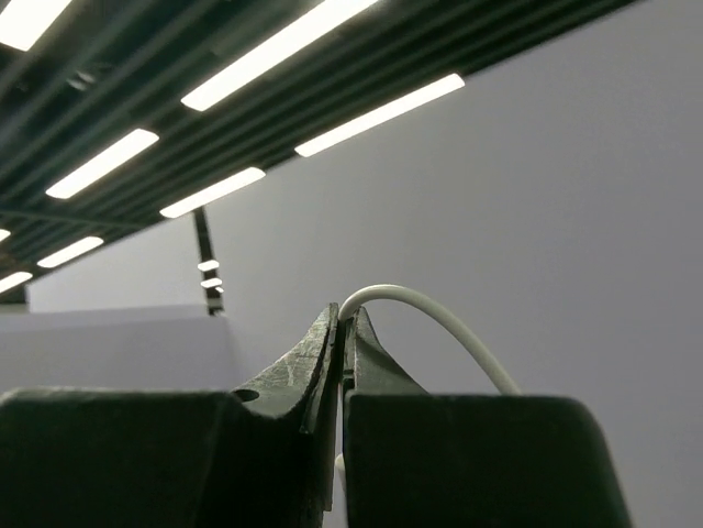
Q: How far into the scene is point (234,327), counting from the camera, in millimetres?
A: 847 mm.
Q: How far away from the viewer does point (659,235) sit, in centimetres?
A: 51.7 cm.
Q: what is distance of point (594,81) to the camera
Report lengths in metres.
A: 0.540 m.
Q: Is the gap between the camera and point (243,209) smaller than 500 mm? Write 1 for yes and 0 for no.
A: 0
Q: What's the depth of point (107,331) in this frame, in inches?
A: 28.6 in.
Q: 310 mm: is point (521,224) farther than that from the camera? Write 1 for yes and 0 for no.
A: 1
